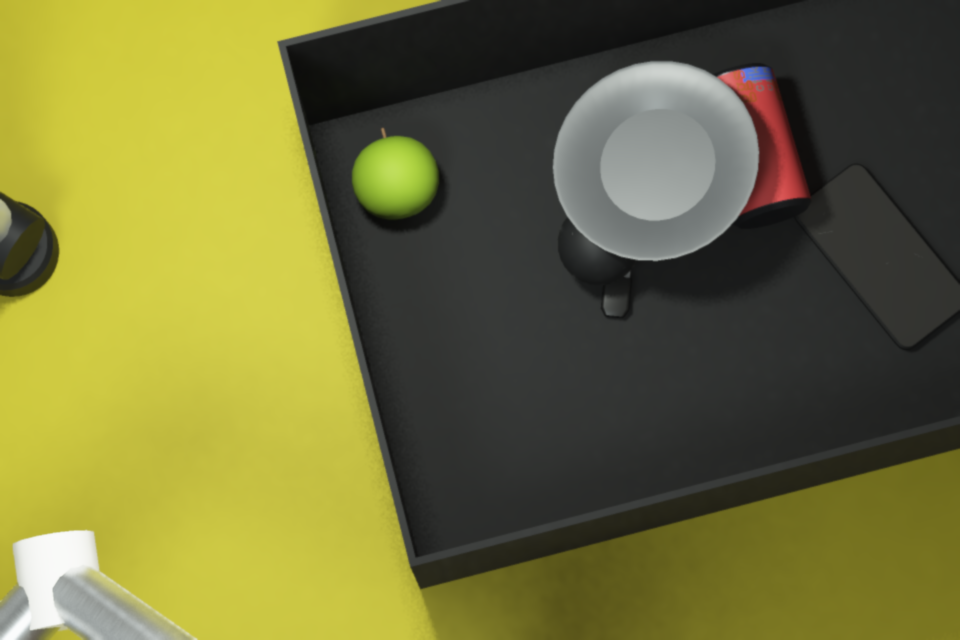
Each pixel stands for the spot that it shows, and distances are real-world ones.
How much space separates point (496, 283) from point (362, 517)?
22.0 cm

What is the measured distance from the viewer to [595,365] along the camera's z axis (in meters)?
1.87

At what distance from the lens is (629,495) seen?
6.069 feet

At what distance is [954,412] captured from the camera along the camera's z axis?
186.1cm

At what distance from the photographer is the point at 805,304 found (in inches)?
73.95

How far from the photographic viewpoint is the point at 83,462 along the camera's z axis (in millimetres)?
1861

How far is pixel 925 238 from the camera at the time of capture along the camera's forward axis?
188.8cm

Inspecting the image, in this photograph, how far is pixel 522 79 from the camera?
1.92 metres

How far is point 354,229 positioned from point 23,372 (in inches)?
11.57

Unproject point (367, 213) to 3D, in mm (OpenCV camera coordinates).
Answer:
(-93, -88, 1895)

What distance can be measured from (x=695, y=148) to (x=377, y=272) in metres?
0.28

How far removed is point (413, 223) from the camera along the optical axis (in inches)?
74.53

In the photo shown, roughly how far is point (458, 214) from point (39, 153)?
1.156 feet

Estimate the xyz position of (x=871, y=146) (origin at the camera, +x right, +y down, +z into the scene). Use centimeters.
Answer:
(32.4, -14.4, 190.3)
